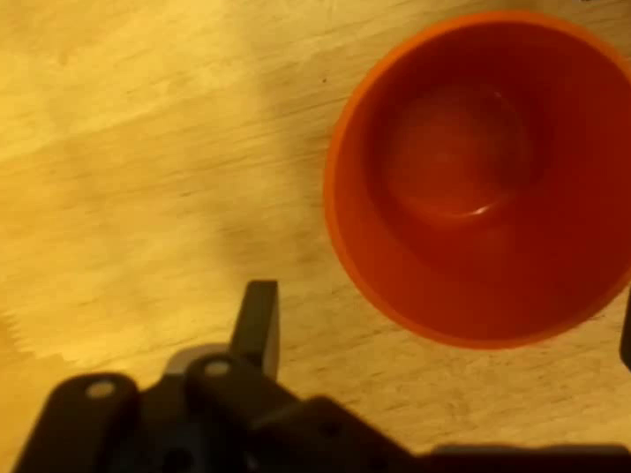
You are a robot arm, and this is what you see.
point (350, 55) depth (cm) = 22.1
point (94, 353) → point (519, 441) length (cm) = 17.0
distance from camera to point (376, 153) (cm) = 21.9
